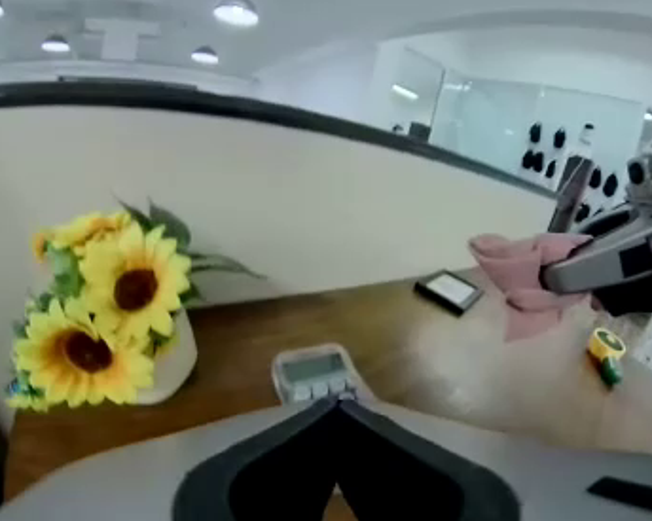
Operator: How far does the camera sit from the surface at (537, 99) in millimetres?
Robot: approximately 2869 mm
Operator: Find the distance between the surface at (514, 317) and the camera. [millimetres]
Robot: approximately 193 mm
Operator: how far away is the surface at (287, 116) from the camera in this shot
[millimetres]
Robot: approximately 367 mm
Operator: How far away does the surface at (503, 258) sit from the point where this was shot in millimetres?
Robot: approximately 189 mm
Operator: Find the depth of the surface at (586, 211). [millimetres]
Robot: approximately 2569 mm
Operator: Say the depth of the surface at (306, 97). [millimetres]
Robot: approximately 3879 mm
